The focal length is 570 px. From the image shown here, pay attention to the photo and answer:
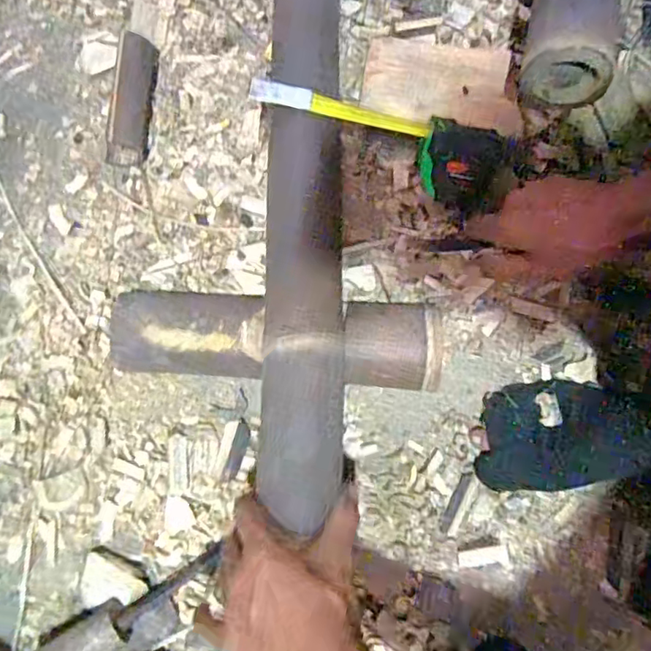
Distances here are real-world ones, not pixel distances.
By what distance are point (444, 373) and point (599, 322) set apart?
0.534 feet

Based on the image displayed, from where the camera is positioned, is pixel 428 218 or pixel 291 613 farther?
pixel 428 218

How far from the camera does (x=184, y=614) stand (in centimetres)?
52.3

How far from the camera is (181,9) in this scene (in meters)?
0.65

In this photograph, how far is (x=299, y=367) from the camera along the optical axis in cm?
47.8

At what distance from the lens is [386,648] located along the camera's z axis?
1.706 ft

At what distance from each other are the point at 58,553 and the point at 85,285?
0.25m

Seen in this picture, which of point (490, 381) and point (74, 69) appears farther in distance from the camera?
point (74, 69)

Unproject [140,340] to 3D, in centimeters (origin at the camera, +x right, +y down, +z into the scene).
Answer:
(-16.9, 1.3, 52.2)

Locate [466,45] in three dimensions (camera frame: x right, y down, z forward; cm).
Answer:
(16.2, -32.1, 63.6)

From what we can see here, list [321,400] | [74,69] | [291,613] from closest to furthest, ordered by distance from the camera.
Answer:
[291,613], [321,400], [74,69]

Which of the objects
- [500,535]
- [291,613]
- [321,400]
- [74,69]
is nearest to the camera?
[291,613]

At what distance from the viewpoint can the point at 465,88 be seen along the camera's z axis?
58.1cm

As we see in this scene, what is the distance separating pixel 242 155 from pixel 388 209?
0.17m

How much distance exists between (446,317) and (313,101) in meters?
0.25

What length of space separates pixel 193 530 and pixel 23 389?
0.22 metres

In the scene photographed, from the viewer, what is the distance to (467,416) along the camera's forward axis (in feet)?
1.86

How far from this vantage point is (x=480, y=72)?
0.59 m

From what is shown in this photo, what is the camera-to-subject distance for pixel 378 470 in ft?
1.82

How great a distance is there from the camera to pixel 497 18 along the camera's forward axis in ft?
2.09

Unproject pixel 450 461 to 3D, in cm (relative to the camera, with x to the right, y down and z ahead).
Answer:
(11.9, 12.8, 55.5)

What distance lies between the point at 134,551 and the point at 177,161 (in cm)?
39.2

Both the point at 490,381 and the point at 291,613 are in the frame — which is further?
the point at 490,381
